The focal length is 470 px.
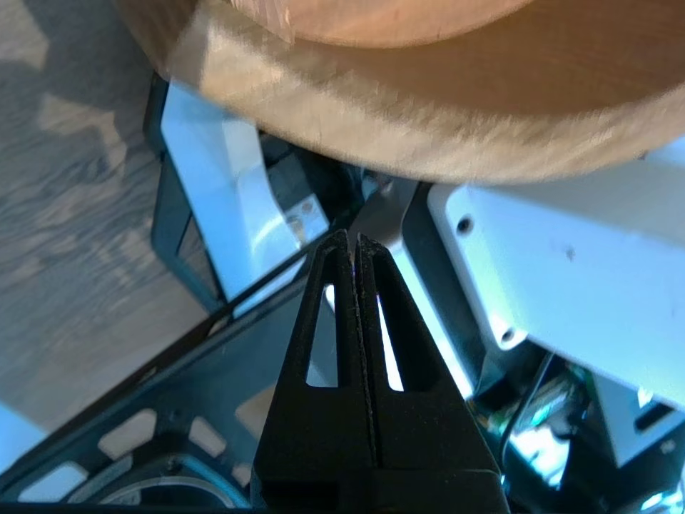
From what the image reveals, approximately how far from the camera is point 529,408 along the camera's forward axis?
1.161ft

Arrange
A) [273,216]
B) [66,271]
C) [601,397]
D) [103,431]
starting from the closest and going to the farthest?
[103,431], [601,397], [273,216], [66,271]

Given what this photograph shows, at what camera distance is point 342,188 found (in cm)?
59.2

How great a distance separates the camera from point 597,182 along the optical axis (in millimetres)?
217

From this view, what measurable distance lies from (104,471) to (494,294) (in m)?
0.254

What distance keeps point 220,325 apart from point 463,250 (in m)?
0.149

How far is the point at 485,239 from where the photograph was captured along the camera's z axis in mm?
280

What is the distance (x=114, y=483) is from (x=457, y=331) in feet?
0.749

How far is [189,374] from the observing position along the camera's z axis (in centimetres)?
24.7

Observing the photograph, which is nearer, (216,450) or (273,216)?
(216,450)

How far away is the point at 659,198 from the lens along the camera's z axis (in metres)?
0.193

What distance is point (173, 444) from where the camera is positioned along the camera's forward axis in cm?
25.5

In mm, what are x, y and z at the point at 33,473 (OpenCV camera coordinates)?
(-168, 118, 239)

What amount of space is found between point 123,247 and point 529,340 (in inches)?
25.38

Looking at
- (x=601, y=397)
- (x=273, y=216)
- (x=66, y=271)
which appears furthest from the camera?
(x=66, y=271)

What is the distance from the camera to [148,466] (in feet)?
0.815

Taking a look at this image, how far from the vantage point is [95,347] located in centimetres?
81.6

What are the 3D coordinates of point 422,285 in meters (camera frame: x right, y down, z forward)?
(0.049, 0.018, 0.286)

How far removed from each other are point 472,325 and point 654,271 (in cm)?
14.8

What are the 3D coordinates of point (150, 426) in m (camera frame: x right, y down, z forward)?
(-0.107, 0.094, 0.250)

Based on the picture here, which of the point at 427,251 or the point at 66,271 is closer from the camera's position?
the point at 427,251

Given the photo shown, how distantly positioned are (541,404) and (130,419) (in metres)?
0.287
